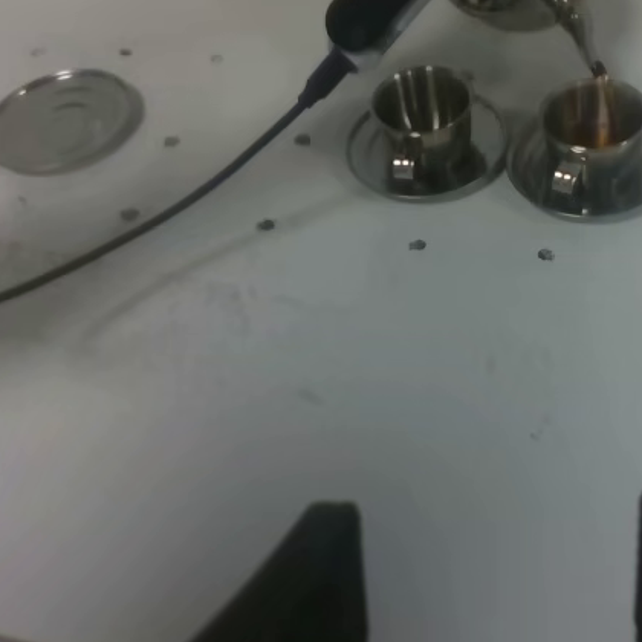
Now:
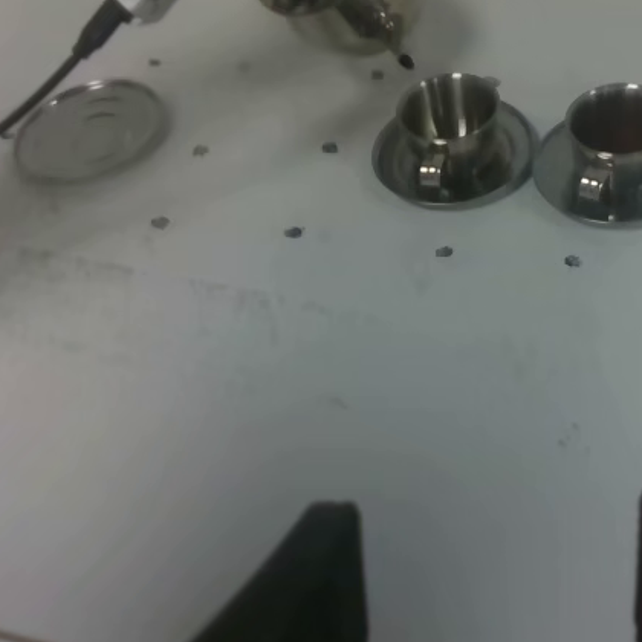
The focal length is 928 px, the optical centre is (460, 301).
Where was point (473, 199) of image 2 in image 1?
[447, 192]
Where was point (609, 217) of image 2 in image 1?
[582, 211]
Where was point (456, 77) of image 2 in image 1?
[429, 69]
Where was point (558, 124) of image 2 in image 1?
[532, 118]
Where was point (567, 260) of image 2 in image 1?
[541, 254]
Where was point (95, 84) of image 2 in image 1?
[64, 74]
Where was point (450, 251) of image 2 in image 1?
[423, 244]
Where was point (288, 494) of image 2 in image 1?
[260, 489]
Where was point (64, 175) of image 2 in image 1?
[33, 166]
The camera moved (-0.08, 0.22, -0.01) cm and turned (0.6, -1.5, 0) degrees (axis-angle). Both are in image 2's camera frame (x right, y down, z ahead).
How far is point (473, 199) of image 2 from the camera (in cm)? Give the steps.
Match in image 1: (447, 192)
Lens distortion: small
Corrected for the turn = (447, 192) rotated by (-0.6, 1.5, 0) degrees = (471, 202)
Disparity in y = 202 − 199 = 3 px, too small to triangulate
Estimated depth ≈ 51.5 cm
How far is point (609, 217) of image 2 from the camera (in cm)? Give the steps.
Match in image 1: (582, 211)
Lens distortion: small
Corrected for the turn = (582, 211) rotated by (-0.6, 1.5, 0) degrees = (607, 220)
Disparity in y = 220 − 217 = 3 px, too small to triangulate
Estimated depth ≈ 49.2 cm
